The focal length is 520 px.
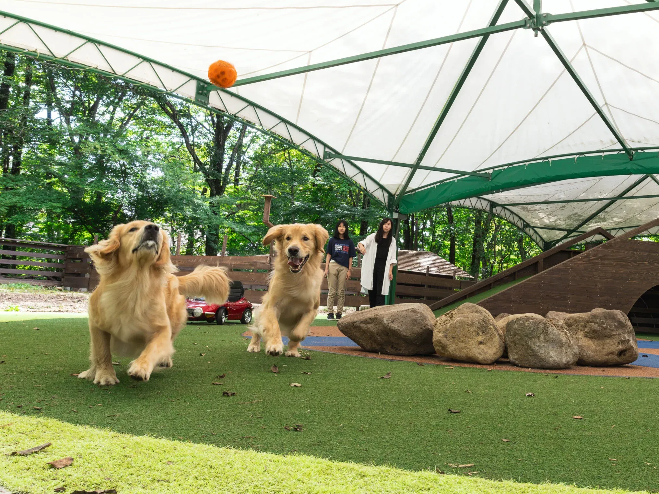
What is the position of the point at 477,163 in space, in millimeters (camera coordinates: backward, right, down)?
(-12091, 3475, -1951)

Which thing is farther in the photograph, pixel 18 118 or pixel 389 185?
pixel 18 118

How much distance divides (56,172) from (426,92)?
46.9 feet

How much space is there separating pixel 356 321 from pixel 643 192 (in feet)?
42.6

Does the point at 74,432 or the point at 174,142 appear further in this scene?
the point at 174,142

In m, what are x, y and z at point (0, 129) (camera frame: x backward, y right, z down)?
(-19.38, -12.21, -4.36)

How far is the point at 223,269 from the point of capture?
495 cm

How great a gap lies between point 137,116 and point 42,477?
79.0 ft

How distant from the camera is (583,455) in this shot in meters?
2.43

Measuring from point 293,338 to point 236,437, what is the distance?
3.02m

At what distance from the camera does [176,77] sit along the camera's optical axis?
8522 mm

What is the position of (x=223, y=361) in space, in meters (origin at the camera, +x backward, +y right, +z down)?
(-4.89, -0.99, 1.08)

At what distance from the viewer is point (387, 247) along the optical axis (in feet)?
31.3

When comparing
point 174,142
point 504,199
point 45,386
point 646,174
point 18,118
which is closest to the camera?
point 45,386

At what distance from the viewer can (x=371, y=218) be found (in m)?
21.7

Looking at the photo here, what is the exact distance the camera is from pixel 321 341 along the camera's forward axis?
7379mm

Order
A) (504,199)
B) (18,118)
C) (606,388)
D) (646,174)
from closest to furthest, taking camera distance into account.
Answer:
1. (606,388)
2. (646,174)
3. (504,199)
4. (18,118)

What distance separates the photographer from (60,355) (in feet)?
15.3

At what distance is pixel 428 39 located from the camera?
7.70 meters

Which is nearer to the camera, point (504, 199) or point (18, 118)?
point (504, 199)

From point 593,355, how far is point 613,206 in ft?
43.6

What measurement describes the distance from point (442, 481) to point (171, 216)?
1981 centimetres

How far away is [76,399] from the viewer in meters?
3.07
